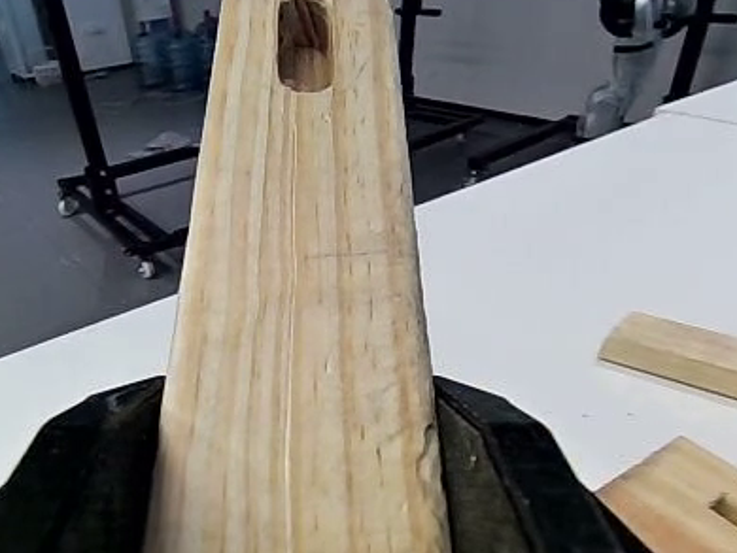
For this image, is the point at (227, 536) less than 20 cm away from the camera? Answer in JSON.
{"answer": true}
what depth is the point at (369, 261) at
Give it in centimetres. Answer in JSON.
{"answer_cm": 9.6}
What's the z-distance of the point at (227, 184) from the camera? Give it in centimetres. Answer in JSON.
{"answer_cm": 10.1}
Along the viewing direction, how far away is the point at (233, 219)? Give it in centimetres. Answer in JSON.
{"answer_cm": 9.7}
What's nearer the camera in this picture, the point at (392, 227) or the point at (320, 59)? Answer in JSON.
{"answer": "point at (392, 227)"}
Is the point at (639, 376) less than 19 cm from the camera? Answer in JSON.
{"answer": false}
